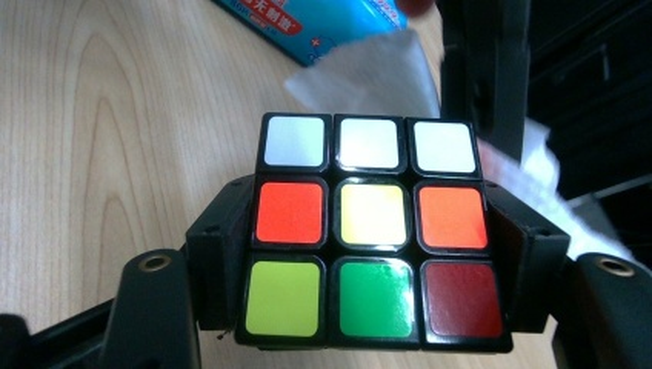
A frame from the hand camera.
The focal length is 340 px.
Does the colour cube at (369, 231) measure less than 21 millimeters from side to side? no
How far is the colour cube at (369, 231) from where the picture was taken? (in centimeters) 6.9 centimeters
